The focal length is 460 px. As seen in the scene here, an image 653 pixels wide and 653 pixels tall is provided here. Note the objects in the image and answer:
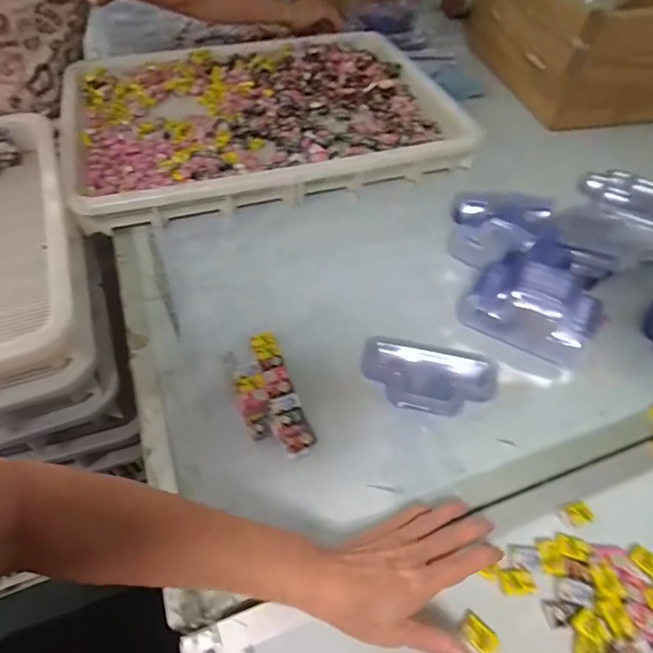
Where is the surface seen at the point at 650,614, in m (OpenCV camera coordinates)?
(0.255, 0.227, 0.348)

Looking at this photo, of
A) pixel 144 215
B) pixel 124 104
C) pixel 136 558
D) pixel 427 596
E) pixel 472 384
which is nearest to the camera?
pixel 136 558

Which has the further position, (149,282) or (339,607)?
(149,282)

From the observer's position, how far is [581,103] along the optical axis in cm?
85.7

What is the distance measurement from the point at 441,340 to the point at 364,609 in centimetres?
30.9

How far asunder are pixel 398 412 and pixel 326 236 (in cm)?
29.1

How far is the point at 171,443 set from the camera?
0.461m

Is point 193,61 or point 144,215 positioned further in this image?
point 193,61

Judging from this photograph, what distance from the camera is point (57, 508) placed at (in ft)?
0.901

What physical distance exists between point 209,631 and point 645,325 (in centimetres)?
58.3

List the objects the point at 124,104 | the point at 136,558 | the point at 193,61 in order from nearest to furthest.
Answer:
the point at 136,558 → the point at 124,104 → the point at 193,61

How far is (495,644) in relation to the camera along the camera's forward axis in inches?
13.31

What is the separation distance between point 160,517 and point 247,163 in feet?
1.857

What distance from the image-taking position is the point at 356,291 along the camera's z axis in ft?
1.940

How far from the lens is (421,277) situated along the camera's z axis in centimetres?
61.7

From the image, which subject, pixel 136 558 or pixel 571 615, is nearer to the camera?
pixel 136 558

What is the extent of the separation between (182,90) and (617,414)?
0.904 meters

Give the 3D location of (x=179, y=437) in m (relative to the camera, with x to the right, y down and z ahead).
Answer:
(-0.151, 0.115, 0.465)

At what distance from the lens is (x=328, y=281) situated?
602mm

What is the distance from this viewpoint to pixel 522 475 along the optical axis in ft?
1.435

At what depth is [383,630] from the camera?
0.315 meters

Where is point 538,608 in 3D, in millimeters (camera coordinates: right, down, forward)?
(173, 230, 359)

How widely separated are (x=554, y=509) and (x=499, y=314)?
8.31 inches
